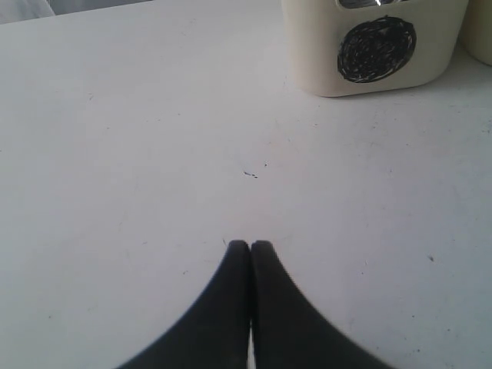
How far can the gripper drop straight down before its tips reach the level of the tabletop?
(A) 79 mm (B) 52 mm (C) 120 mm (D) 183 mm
(C) 120 mm
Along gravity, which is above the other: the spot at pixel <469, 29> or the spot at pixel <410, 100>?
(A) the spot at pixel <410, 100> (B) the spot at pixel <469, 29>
(B) the spot at pixel <469, 29>
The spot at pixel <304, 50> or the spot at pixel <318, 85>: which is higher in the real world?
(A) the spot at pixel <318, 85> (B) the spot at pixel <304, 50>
(B) the spot at pixel <304, 50>
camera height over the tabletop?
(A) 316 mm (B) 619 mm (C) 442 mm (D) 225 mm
(D) 225 mm
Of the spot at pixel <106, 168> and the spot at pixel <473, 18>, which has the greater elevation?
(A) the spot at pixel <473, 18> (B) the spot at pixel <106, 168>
(A) the spot at pixel <473, 18>
